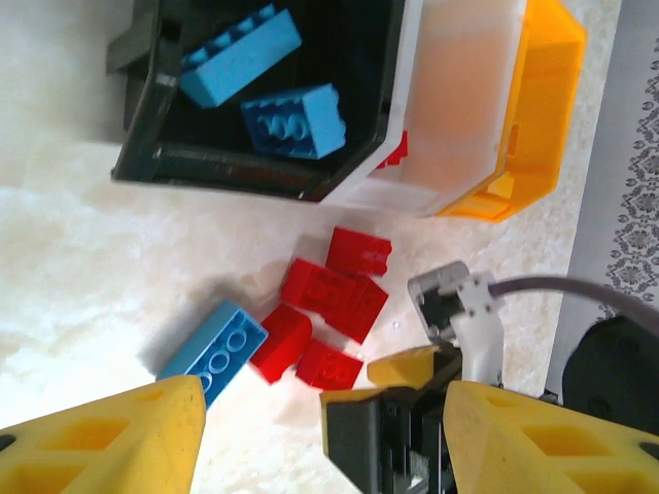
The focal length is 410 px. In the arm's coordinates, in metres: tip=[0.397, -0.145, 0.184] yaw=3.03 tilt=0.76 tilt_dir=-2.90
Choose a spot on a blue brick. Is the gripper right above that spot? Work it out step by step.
Blue brick: pixel (230, 337)
Going straight down, the gripper lands at: (116, 264)
Offset right in the picture ≈ 0.054 m
Offset up in the picture ≈ -0.049 m
Picture right, in the arm's axes = (cos(yaw), sin(yaw)) = (cos(3.03), sin(3.03)) = (-0.994, 0.111)
Picture up, in the arm's axes = (-sin(yaw), cos(yaw)) = (-0.111, -0.994)
Move = offset right × picture right + offset up × picture up = 0.054 × (-0.994, 0.111) + (-0.049) × (-0.111, -0.994) = (-0.048, 0.055) m
Goal = tip + move = (0.397, -0.145) + (-0.048, 0.055) = (0.349, -0.090) m
Length of the move = √((-0.048)² + 0.055²) = 0.073 m
Lined up (within 0.02 m)? 0.073 ≥ 0.02, so no
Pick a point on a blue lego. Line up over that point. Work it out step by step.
Blue lego: pixel (234, 59)
Going straight down, the gripper lands at: (116, 264)
Offset right in the picture ≈ 0.053 m
Offset up in the picture ≈ 0.105 m
Picture right, in the arm's axes = (cos(yaw), sin(yaw)) = (cos(3.03), sin(3.03)) = (-0.994, 0.111)
Picture up, in the arm's axes = (-sin(yaw), cos(yaw)) = (-0.111, -0.994)
Move = offset right × picture right + offset up × picture up = 0.053 × (-0.994, 0.111) + 0.105 × (-0.111, -0.994) = (-0.064, -0.098) m
Goal = tip + move = (0.397, -0.145) + (-0.064, -0.098) = (0.333, -0.243) m
Length of the move = √((-0.064)² + (-0.098)²) = 0.117 m
Lined up already (within 0.02 m)? 0.117 ≥ 0.02, so no
